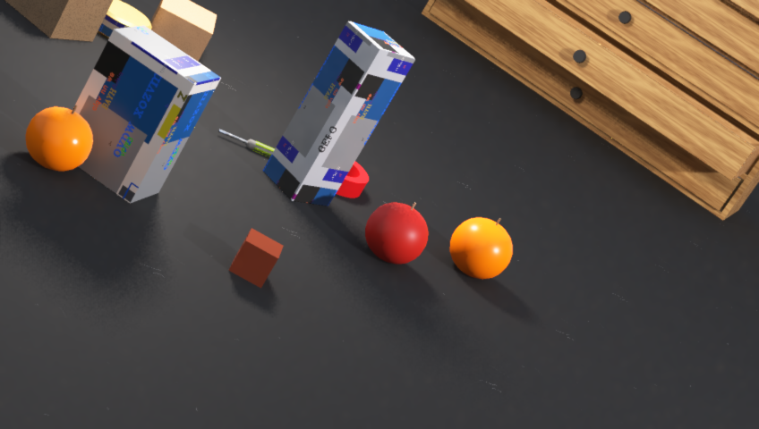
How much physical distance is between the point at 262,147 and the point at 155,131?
37.3 cm

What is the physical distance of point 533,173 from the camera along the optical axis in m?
2.496

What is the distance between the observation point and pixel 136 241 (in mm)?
1425

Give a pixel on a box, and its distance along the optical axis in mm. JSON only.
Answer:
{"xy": [184, 26], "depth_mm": 1978}

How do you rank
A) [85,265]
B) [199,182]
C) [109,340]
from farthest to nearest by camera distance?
1. [199,182]
2. [85,265]
3. [109,340]

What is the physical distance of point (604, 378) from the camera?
1.792m

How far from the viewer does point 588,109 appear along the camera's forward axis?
3071 mm

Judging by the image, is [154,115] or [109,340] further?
[154,115]

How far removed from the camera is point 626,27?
9.897 ft

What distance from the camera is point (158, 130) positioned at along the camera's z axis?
57.79 inches

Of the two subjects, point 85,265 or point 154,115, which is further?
point 154,115

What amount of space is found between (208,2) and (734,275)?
1097 millimetres

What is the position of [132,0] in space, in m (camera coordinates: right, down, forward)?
(-0.376, -0.326, 2.128)

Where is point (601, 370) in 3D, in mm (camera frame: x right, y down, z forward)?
(287, 202, 1811)

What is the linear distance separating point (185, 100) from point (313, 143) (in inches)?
12.18

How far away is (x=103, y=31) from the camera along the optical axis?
1910 millimetres

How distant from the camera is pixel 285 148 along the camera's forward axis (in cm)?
176.8

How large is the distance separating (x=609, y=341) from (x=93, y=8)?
828 mm
